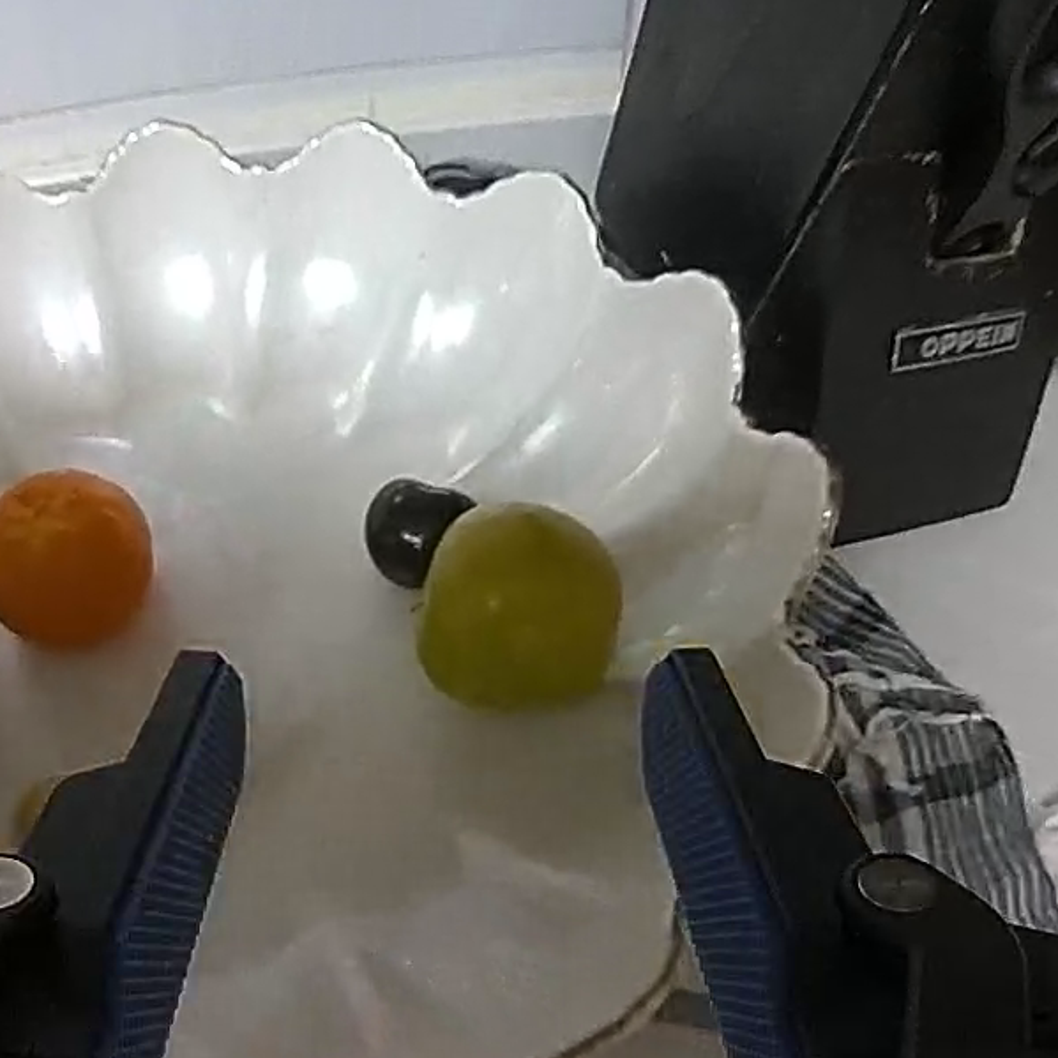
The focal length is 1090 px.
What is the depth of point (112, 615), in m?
0.251
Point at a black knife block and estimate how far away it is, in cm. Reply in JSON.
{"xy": [804, 87], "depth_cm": 22.7}
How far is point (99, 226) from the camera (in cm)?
31.9
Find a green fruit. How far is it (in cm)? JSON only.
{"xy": [520, 613], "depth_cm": 22.5}
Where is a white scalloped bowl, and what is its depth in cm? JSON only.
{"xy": [442, 899], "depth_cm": 20.9}
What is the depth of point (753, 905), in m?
0.077
